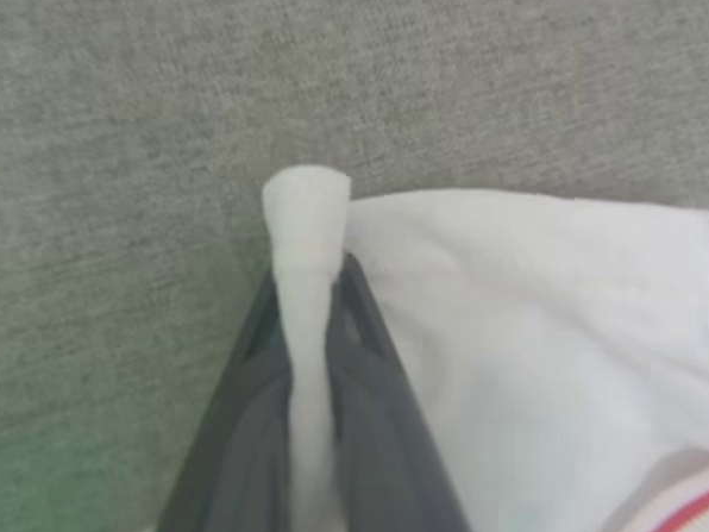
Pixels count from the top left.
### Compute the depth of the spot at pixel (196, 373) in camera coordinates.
10.1 cm

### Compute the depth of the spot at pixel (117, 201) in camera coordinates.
9.8 cm

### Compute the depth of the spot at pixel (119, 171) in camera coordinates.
9.8 cm

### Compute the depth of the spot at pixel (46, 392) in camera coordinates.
9.6 cm

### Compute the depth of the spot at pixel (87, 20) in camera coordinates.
9.8 cm

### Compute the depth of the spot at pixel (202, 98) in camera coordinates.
10.1 cm

